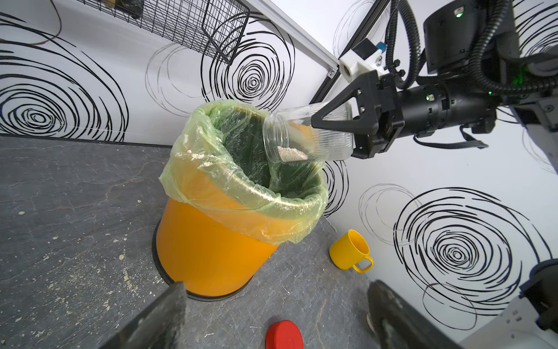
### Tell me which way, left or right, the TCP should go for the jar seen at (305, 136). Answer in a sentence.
That's right.

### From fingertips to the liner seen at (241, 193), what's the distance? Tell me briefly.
Around 13.4 cm to the liner seen at (241, 193).

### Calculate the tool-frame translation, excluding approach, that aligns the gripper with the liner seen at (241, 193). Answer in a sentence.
Move 4.0 cm left and 2.7 cm down.

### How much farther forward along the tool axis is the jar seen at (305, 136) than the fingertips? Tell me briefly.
About 20.9 cm, forward only.

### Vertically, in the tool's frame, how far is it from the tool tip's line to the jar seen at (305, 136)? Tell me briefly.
About 1.1 cm up.

